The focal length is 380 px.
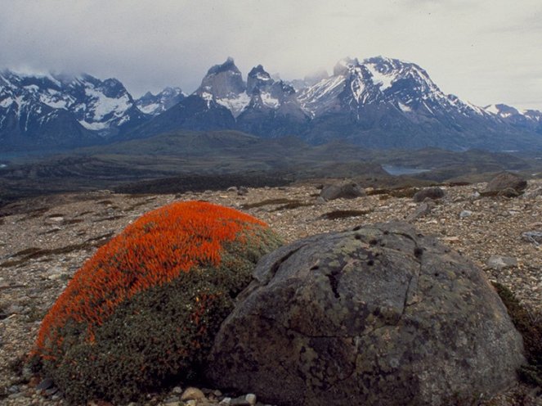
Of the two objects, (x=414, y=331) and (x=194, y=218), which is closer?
(x=414, y=331)

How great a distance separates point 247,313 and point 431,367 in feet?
11.5

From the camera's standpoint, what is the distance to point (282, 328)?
294 inches

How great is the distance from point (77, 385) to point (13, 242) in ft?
123

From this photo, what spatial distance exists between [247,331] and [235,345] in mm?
417

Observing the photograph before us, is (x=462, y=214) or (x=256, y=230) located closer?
(x=256, y=230)

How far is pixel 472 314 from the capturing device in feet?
23.7

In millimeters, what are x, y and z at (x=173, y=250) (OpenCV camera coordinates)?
(-2452, 1185, 9703)

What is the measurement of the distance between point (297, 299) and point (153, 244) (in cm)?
437

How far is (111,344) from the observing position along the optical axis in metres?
8.11

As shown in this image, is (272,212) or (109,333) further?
(272,212)

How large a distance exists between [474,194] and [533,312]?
65.3 ft

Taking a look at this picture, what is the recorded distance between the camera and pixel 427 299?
7.30m

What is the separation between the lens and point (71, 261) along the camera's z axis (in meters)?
23.3

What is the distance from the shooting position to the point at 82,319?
8711 mm

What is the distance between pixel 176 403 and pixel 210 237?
4.28 m

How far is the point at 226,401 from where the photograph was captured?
24.3 feet

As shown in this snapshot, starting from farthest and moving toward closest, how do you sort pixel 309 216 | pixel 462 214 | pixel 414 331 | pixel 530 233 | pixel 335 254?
pixel 309 216, pixel 462 214, pixel 530 233, pixel 335 254, pixel 414 331

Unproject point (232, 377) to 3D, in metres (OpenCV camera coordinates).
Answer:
(-0.78, 3.53, 7.79)

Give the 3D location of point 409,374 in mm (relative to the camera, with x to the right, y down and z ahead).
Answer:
(2326, 2883, 6480)

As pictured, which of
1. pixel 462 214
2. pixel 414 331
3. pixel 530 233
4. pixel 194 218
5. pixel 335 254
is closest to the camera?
pixel 414 331

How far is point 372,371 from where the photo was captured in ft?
21.8

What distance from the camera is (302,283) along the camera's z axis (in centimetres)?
761
